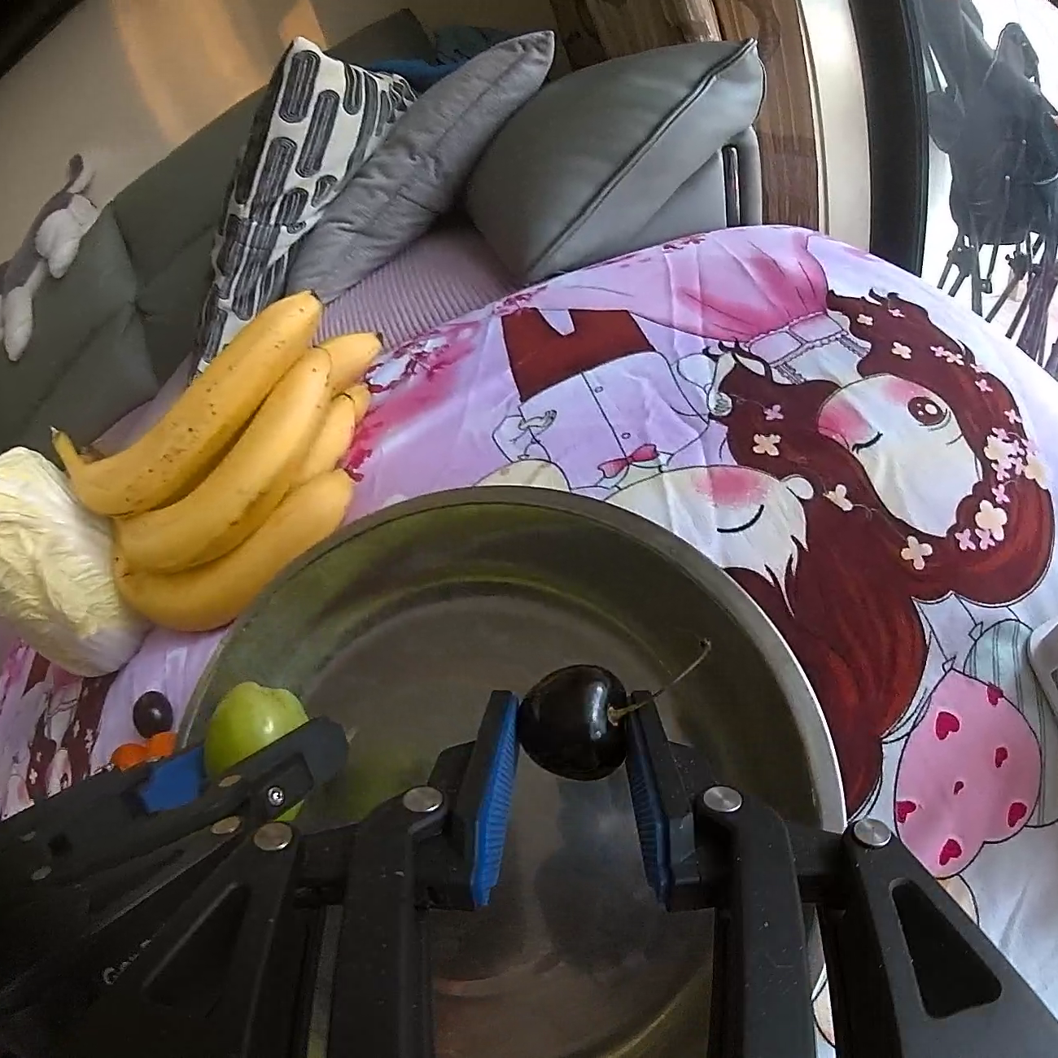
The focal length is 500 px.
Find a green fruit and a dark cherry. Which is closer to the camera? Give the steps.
Green fruit: at (255, 714), depth ≈ 13.5 cm
Dark cherry: at (566, 732), depth ≈ 10.7 cm
Comparison: 10.7 < 13.5
Closer: dark cherry
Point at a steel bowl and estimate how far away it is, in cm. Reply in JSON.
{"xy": [440, 601], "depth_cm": 19.4}
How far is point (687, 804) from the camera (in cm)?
7.6
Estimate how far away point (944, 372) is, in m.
0.185
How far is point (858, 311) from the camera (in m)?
0.225
